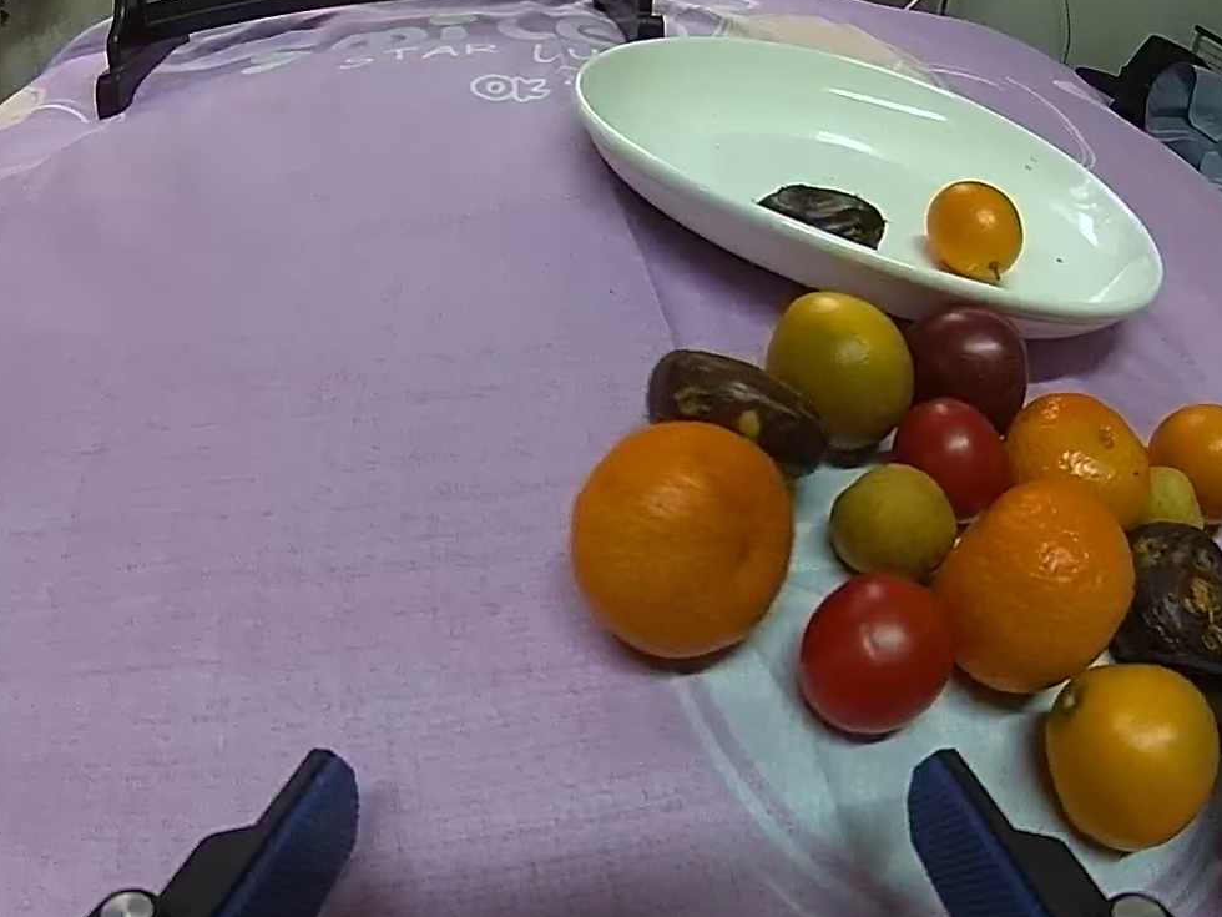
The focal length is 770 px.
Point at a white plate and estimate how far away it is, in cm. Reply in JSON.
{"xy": [708, 122], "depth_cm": 30.8}
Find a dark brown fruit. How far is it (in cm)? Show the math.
Position in the image: (708, 387)
Edges: (651, 374), (828, 439)
Size in pixels = √((828 − 651)² + (439 − 374)²) = 189 px
Real size ≈ 4.1 cm
Depth = focal length × real size / size in pixels = 770 × 4.1 / 189 = 16.7 cm
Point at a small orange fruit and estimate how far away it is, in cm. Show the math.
Position in the image: (681, 534)
Edges: (622, 640), (739, 436)
Size in pixels = √((739 − 622)² + (640 − 436)²) = 235 px
Real size ≈ 4.2 cm
Depth = focal length × real size / size in pixels = 770 × 4.2 / 235 = 13.8 cm
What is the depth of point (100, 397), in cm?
17.6
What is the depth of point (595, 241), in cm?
23.8
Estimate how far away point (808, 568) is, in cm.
16.9
